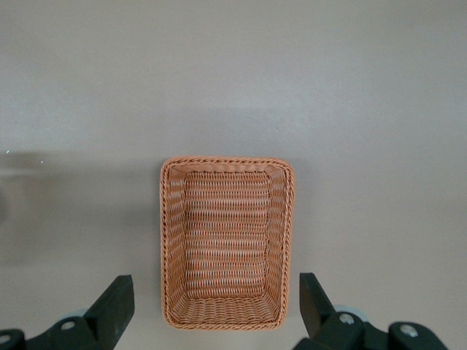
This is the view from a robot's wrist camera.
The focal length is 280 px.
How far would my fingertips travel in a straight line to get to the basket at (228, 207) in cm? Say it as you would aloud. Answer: forty-one centimetres
